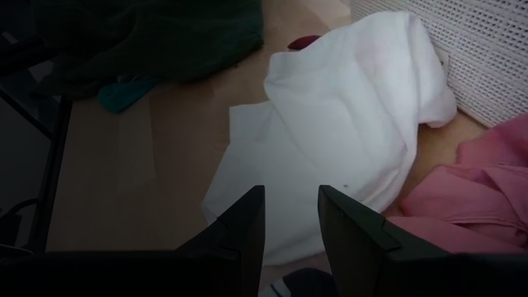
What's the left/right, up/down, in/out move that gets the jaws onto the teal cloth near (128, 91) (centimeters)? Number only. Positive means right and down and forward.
[-19.7, -0.3, 26.9]
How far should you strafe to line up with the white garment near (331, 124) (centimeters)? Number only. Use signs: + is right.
4.2
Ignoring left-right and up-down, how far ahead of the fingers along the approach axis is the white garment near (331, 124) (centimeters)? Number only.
11.5
